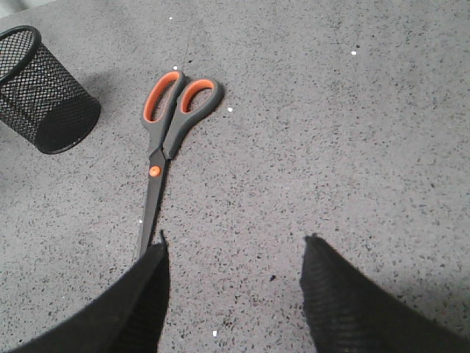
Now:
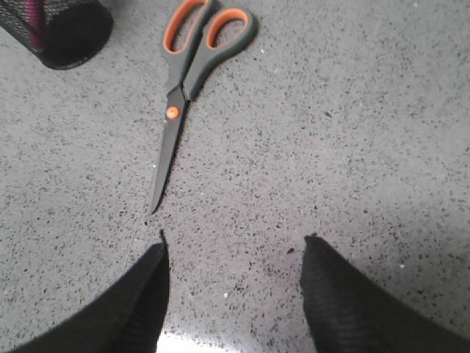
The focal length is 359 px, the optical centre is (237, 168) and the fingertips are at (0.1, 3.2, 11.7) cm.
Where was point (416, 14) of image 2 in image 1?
[355, 59]
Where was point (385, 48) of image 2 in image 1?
[333, 90]
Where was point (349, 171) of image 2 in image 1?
[317, 196]
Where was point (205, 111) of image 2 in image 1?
[185, 166]
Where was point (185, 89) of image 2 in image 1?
[165, 149]
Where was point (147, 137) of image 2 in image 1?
[134, 197]
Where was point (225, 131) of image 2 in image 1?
[203, 180]
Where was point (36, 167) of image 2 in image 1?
[32, 241]
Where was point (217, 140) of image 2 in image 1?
[197, 189]
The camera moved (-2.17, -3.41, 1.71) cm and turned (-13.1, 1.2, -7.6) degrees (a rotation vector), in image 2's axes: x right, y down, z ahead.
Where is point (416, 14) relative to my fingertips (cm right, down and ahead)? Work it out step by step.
In image 1: (355, 59)
Lens distortion: small
Without the rotation = (355, 59) rotated by (13.1, -1.2, 7.6) degrees = (378, -19)
Disparity in x = 378 - 416 = -38 px
Pixels from centre = 378 - 237 = 141 px
Depth = (focal length * move right - pixels from centre * move ahead) / disparity = (359 * (-2.17) - 141 * 1.71) / (-38) = (-779.03 - 241.11) / (-38) = -1020.14 / (-38) = 26.8 cm
Right of the camera: about 13.2 cm
Down from the camera: about -11.4 cm
Offset = (right, down, depth) - fingertips = (13.2, -11.4, 26.8) - (0.1, 3.2, 11.7) = (13.1, -14.6, 15.1) cm
Between the fingers? no
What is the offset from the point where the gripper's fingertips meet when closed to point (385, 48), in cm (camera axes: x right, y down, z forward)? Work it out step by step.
In image 1: (333, 90)
Lens distortion: small
Without the rotation = (333, 90) rotated by (13.1, -1.2, 7.6) degrees = (348, 13)
Disparity in x = 348 - 385 = -37 px
Pixels from centre = 348 - 237 = 111 px
Depth = (focal length * move right - pixels from centre * move ahead) / disparity = (359 * (-2.17) - 111 * 1.71) / (-37) = (-779.03 - 189.81) / (-37) = -968.84 / (-37) = 26.2 cm
Right of the camera: about 10.6 cm
Down from the camera: about -8.7 cm
Offset = (right, down, depth) - fingertips = (10.6, -8.7, 26.2) - (0.1, 3.2, 11.7) = (10.5, -11.9, 14.5) cm
Between the fingers? no
